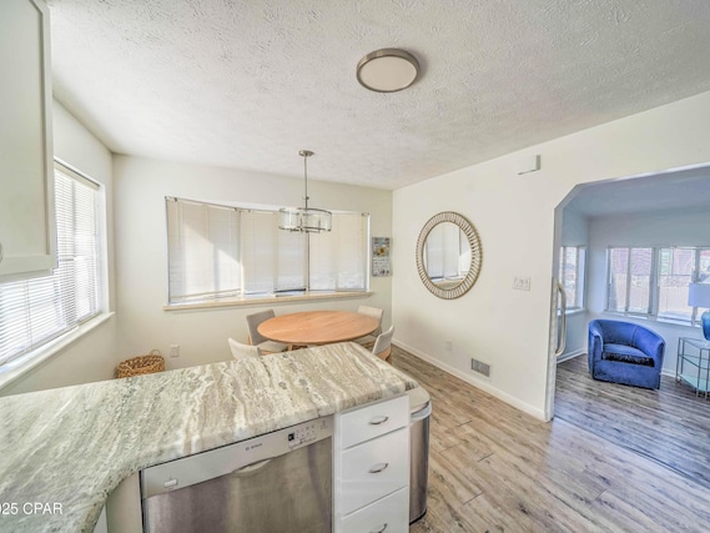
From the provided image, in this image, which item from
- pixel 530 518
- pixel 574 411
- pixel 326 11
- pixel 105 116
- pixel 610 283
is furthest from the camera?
pixel 610 283

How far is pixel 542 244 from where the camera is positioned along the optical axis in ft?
7.53

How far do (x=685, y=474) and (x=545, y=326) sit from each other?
1.18m

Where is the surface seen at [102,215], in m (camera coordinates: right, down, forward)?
(-2.31, -0.47, 2.69)

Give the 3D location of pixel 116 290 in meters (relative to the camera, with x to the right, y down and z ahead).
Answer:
(-2.41, 0.24, 2.96)

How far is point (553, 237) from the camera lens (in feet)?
7.27

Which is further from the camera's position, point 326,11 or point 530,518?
point 530,518

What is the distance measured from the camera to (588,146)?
197 centimetres

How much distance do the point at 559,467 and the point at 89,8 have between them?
11.6 feet

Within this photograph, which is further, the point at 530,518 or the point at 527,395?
the point at 527,395

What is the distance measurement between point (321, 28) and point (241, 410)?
1.59m

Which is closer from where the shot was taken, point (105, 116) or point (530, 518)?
point (530, 518)

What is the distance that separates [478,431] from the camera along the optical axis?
87.1 inches

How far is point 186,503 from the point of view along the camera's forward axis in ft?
2.88

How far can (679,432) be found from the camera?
2.11 m

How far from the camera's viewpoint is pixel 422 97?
1.66 m

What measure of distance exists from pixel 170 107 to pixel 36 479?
6.65 ft

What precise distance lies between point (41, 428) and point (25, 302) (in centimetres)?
109

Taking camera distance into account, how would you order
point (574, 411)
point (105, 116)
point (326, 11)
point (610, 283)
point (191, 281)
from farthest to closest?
point (610, 283) → point (191, 281) → point (574, 411) → point (105, 116) → point (326, 11)

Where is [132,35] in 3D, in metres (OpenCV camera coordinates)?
(-0.99, -1.04, 1.29)

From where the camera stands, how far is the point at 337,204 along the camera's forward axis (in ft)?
12.9

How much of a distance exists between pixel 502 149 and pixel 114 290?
4.04m

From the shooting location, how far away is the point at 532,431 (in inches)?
85.7
